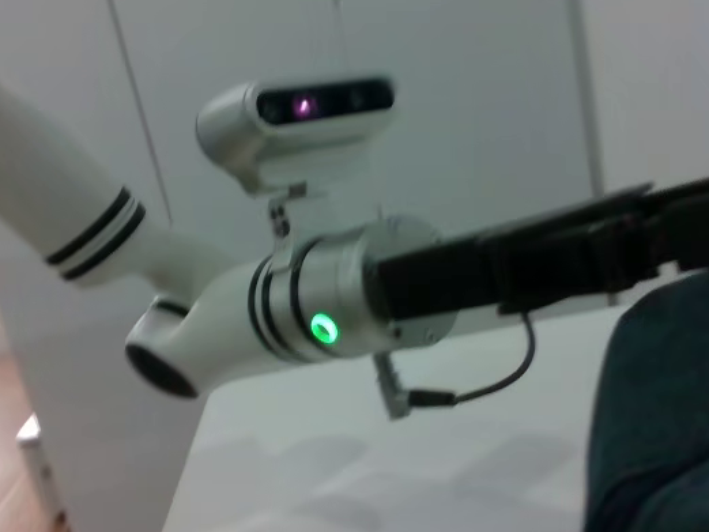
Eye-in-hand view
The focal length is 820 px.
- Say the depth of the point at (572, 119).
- 49.9 in
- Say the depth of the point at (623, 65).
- 43.1 in
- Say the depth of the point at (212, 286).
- 16.8 in
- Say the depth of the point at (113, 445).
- 57.0 in
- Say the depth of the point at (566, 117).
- 49.9 in
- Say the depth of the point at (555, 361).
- 26.2 in
